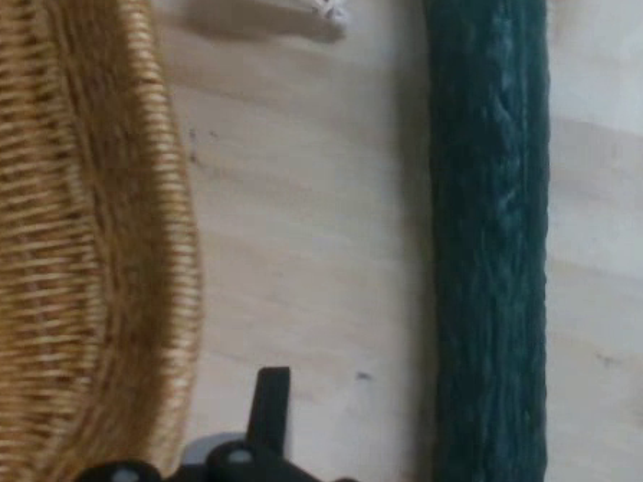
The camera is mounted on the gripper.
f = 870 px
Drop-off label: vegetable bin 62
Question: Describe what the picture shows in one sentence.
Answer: A long dark green cucumber lies on a pale wooden surface to the right of a woven wicker basket, with part of a black gripper at the bottom edge.

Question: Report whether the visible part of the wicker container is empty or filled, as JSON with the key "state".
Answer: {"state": "empty"}

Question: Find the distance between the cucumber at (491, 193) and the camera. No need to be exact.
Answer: ~11 inches

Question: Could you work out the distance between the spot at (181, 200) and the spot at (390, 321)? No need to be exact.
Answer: ~4 inches

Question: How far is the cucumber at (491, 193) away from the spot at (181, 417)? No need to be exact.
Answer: ~5 inches

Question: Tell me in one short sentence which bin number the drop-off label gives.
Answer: The label gives bin number 62.

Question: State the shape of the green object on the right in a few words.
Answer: Long, straight and cylindrical

